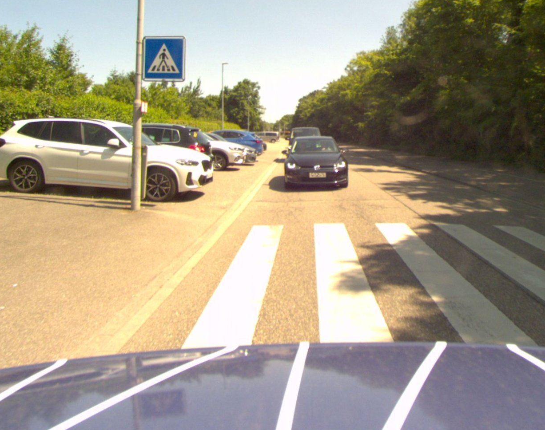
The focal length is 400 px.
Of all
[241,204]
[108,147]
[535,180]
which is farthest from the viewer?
[535,180]

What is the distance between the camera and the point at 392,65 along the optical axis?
93.1 feet

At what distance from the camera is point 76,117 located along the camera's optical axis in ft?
48.0

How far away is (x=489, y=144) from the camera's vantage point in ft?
71.2

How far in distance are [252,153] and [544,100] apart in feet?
44.0

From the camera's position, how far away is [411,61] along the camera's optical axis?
24.1m

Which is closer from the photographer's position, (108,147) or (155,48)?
(155,48)

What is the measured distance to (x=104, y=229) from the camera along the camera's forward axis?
6978 mm

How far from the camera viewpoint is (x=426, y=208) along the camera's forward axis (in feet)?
29.2

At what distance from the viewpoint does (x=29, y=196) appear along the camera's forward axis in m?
8.97

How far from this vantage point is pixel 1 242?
20.0 feet

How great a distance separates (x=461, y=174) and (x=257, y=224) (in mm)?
12364

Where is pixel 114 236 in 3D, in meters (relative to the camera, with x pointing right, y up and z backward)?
(-2.41, -0.28, -6.64)

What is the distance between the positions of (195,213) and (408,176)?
10999 mm

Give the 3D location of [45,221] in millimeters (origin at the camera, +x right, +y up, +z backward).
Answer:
(-3802, -46, -7313)

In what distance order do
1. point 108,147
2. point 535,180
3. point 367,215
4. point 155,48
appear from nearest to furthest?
point 155,48, point 367,215, point 108,147, point 535,180

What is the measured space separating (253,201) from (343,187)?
9.16 feet

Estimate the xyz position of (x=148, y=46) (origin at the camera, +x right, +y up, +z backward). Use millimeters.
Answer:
(-2227, 3036, -7086)

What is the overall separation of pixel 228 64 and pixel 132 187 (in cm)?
3439

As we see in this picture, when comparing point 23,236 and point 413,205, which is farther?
point 413,205

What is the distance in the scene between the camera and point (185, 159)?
30.1ft

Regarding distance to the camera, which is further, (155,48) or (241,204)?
(241,204)

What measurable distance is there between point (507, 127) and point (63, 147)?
67.1 ft
